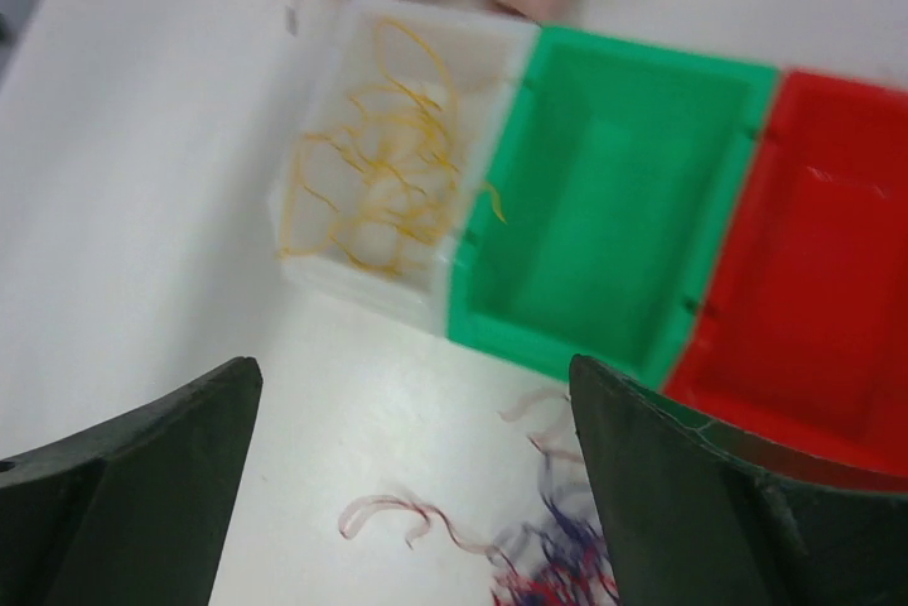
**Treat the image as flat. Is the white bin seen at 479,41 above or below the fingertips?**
Above.

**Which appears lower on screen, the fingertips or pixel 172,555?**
Pixel 172,555.

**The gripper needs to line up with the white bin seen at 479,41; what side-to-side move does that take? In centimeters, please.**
Right 3.9 cm.

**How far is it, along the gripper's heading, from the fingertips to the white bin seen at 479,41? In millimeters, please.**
240 mm.

